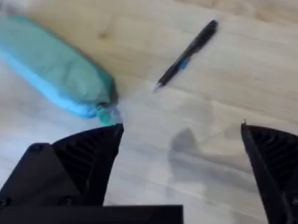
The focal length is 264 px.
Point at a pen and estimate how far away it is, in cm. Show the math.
Location: (186, 54)
Edge pixels: (157, 89), (217, 22)
Size in pixels = √((217 - 157)² + (89 - 22)²) = 90 px
Physical size ≈ 13.9 cm
Distance from the camera = focal length × physical size / size in pixels = 264 × 13.9 / 90 = 40.8 cm
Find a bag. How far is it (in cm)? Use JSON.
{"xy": [43, 64], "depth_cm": 35.7}
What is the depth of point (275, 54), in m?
0.394
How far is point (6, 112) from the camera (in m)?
0.447
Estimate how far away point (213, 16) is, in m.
0.413
